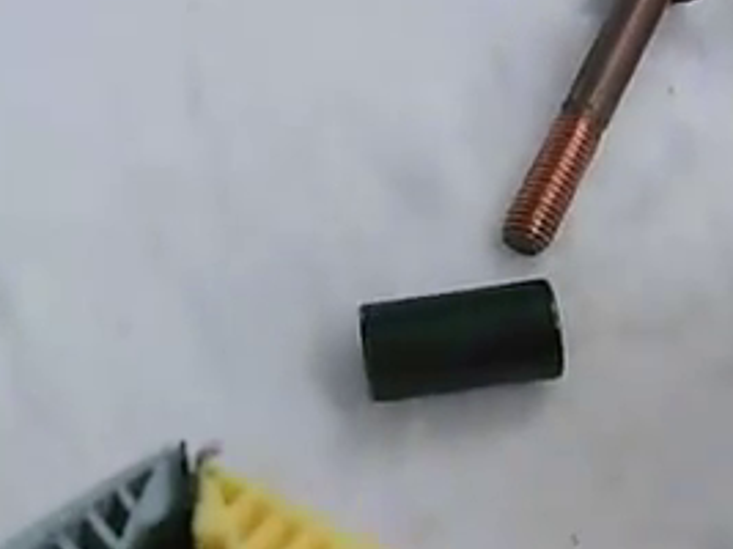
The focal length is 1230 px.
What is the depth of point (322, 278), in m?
0.23
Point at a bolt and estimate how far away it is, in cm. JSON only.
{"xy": [605, 86], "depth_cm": 23.3}
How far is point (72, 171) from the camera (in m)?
0.25
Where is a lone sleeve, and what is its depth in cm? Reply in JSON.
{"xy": [462, 339], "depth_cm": 21.0}
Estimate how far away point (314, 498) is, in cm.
21.6
